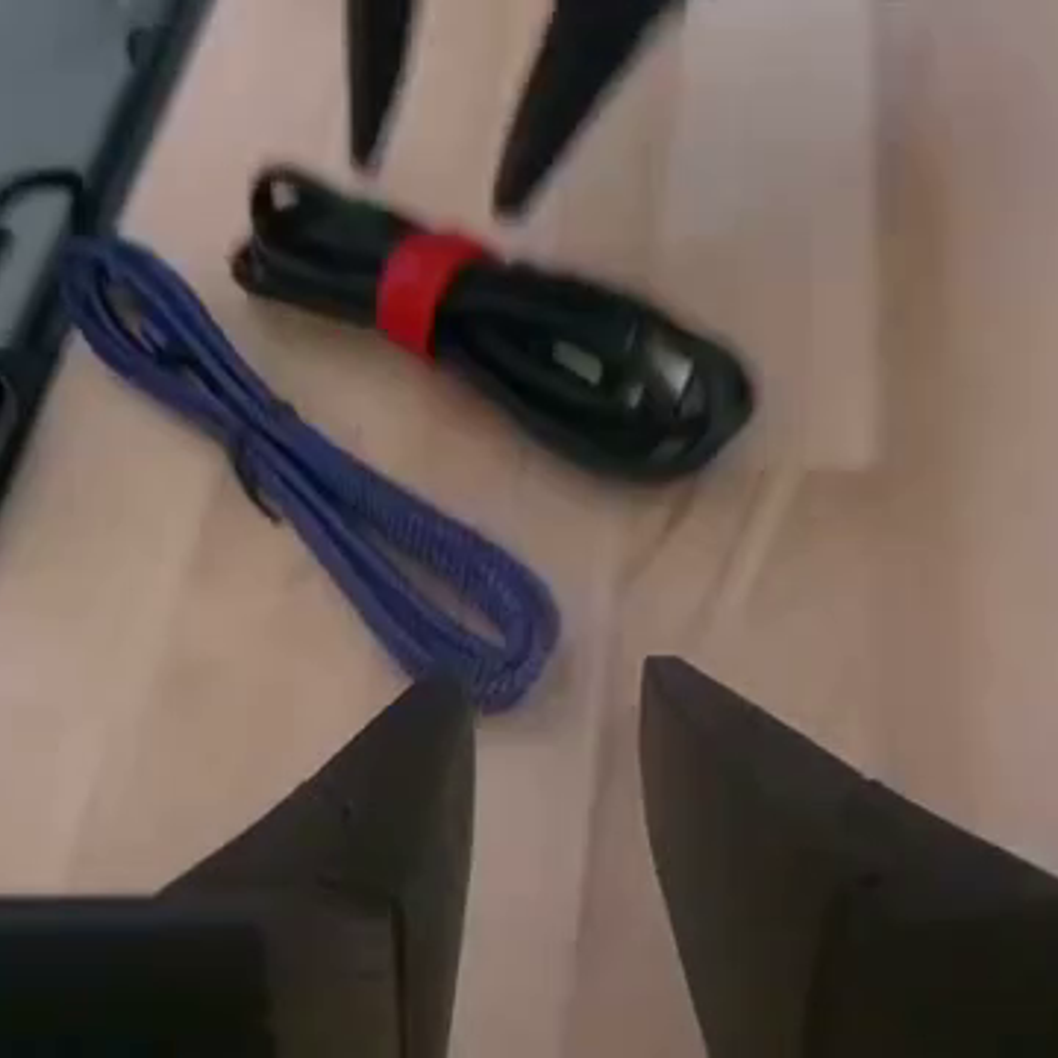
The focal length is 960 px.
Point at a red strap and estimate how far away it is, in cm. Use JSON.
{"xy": [433, 254], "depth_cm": 19.3}
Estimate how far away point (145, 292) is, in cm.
22.9
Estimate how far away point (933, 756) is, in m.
0.15
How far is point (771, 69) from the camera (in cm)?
22.8
